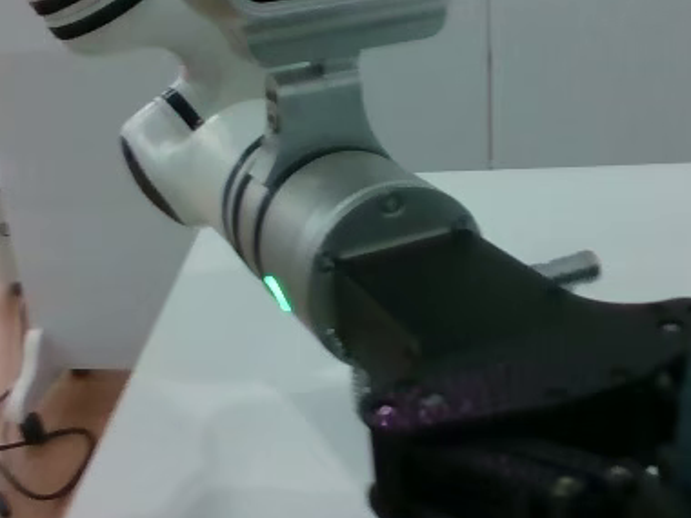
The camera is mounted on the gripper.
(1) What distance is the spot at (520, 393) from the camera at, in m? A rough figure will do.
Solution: 0.22m
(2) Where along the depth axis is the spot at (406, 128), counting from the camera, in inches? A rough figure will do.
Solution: 56in
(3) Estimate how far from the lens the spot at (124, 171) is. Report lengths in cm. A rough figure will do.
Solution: 156cm
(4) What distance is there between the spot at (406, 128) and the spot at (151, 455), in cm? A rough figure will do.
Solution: 99cm
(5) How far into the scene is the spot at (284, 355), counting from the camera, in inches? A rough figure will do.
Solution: 21in
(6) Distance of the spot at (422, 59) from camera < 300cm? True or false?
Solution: true
